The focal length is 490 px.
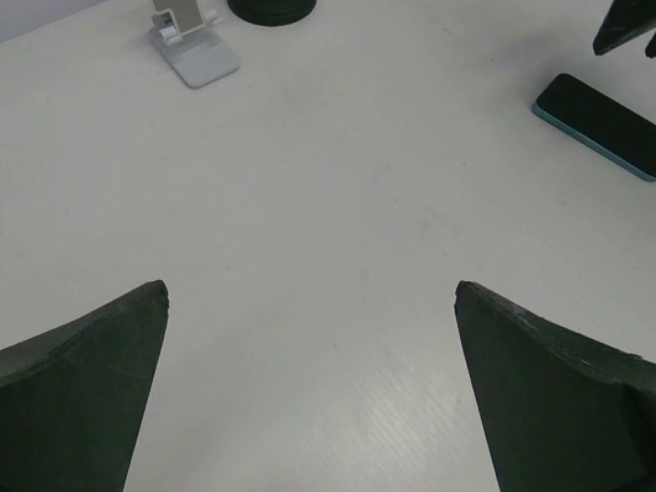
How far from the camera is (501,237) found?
1.471 feet

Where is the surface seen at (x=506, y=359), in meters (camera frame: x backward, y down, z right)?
(-0.111, 0.026, 0.041)

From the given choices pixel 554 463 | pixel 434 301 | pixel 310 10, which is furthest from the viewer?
pixel 310 10

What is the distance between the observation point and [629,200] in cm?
47.6

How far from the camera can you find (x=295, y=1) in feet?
1.873

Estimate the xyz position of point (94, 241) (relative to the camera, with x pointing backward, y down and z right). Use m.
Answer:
(-0.424, -0.004, -0.208)

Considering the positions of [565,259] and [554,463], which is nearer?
[554,463]

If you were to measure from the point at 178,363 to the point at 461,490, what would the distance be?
231 mm

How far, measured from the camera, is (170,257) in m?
0.421

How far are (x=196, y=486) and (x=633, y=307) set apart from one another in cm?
38.5

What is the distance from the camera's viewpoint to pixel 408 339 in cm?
39.8

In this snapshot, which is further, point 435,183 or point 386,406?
point 435,183

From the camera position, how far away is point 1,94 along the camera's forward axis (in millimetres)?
499

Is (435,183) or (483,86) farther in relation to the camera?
(483,86)

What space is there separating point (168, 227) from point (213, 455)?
0.652 feet

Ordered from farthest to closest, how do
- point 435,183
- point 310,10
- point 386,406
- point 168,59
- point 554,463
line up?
point 310,10 > point 168,59 > point 435,183 > point 386,406 > point 554,463

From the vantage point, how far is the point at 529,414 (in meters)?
0.099

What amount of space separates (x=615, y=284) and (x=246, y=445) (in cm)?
34.4

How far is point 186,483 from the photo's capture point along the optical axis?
33.9 cm

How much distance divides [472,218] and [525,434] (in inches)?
14.70

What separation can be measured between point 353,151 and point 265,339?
210 millimetres

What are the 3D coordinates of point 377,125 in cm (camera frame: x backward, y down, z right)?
(-50.4, -12.6, 5.2)

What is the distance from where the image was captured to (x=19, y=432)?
76 millimetres
